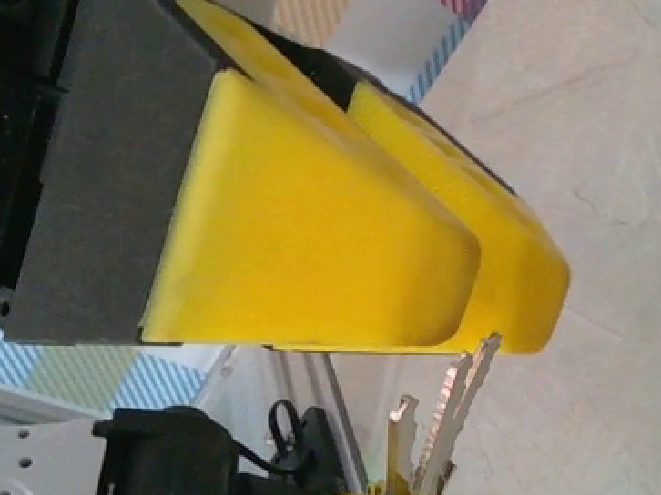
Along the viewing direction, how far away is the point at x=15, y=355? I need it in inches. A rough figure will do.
27

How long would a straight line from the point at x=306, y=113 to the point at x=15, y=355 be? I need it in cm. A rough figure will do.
68

